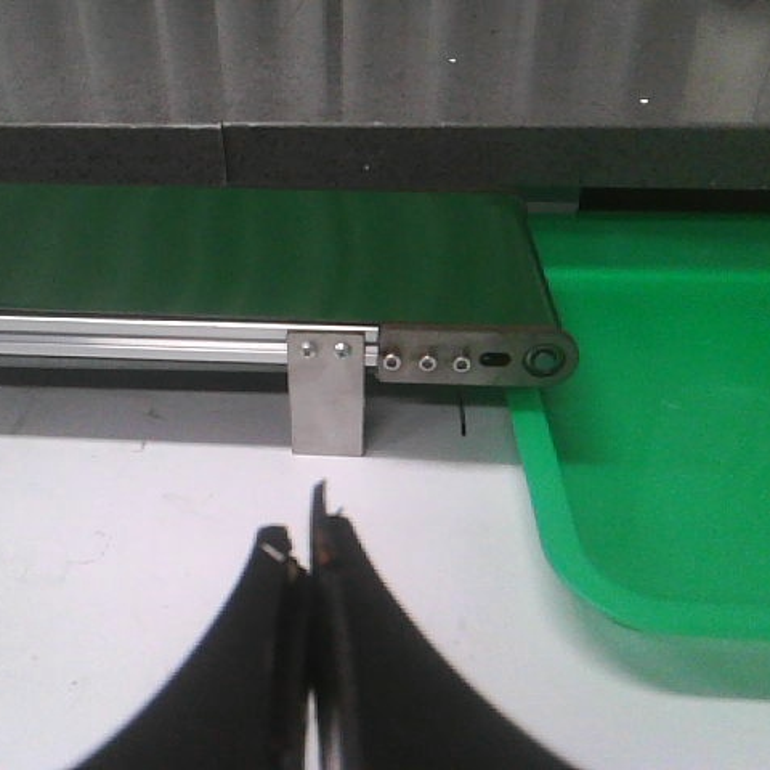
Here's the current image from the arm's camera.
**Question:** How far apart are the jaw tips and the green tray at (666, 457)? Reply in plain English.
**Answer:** Distance is 29.4 centimetres.

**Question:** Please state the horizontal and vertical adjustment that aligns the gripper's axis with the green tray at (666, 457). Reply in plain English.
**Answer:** You'd move 16.4 centimetres to the right and 9.4 centimetres down.

